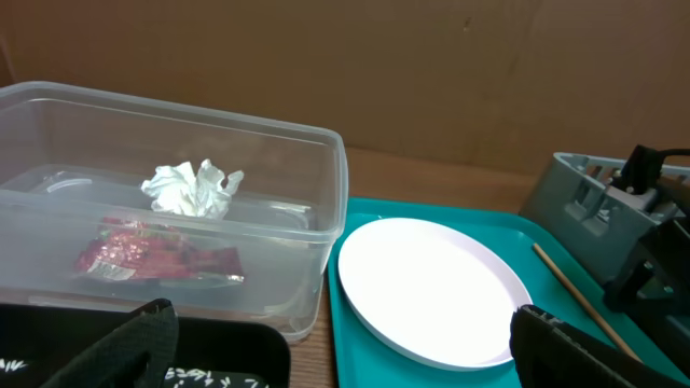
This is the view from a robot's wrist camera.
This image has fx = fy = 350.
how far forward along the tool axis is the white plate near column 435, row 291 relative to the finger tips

around 192 millimetres

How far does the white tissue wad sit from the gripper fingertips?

around 273 millimetres

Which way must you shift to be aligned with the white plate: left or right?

right

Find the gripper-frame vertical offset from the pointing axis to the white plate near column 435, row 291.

down 160 millimetres

